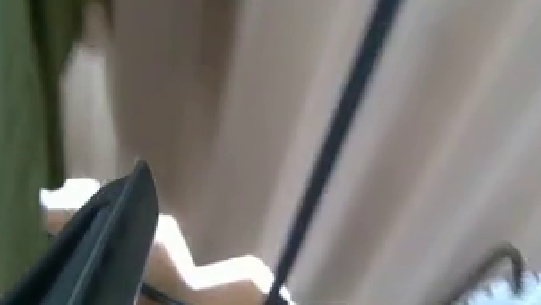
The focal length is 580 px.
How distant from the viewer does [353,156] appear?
0.869 meters

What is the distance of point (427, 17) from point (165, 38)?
35.7 cm

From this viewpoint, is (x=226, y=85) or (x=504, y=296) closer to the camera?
(x=504, y=296)

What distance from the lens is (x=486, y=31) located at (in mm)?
693

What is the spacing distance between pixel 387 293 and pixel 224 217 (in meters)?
0.321

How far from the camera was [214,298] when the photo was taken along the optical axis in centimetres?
98.8

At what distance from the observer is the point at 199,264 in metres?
1.032

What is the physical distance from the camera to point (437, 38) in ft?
2.358

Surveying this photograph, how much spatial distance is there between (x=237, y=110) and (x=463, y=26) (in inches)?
13.51

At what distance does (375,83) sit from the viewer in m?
0.783

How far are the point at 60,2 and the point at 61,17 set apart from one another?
1.6 cm

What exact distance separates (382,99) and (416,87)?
5.1cm

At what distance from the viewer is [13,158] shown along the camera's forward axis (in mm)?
636

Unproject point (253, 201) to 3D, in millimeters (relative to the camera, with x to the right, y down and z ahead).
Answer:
(-24, 84, 983)

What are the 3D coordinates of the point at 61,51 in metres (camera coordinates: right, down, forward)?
(-0.215, -0.103, 0.657)

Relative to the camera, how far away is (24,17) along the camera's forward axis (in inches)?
22.36

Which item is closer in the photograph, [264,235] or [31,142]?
[31,142]

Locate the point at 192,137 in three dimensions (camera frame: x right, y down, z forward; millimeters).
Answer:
(-117, -21, 943)

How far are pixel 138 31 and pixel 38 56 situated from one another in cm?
25.7

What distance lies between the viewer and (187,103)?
2.975 feet

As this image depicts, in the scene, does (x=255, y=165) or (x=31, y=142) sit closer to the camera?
(x=31, y=142)
